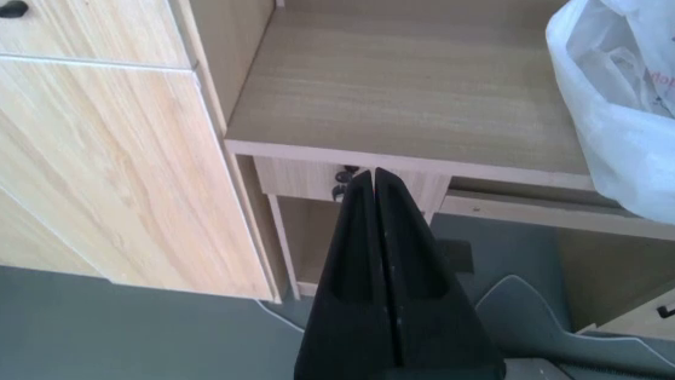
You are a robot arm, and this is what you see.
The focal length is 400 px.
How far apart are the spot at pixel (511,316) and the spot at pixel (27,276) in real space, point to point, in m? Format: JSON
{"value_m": 1.448}
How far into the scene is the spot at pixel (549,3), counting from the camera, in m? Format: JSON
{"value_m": 0.773}
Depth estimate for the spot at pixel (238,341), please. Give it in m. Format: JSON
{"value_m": 1.087}
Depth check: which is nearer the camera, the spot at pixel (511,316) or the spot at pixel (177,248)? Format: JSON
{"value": "spot at pixel (177,248)"}
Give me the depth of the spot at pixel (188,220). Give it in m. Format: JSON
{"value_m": 0.756}
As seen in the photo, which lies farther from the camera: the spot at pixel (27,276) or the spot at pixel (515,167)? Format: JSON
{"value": "spot at pixel (27,276)"}
